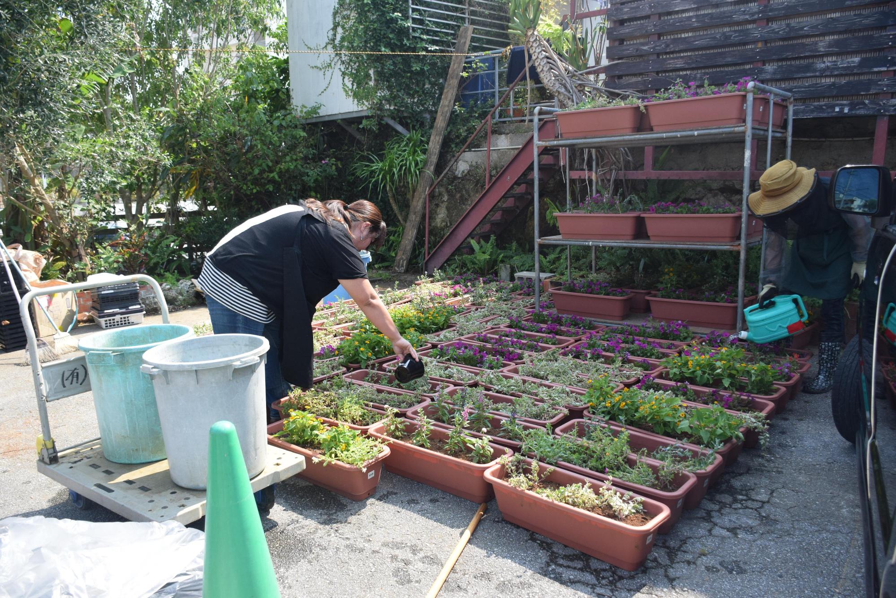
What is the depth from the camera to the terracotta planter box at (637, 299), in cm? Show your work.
Opposite edges: (626, 290), (652, 290)
True span across the line of sight ≈ 29.3 cm
Span in pixels = 652 - 626 = 26 px
Focal length ≈ 630 px
Depth = focal length * true span / span in pixels = 630 * 29.3 / 26 = 710.0 cm
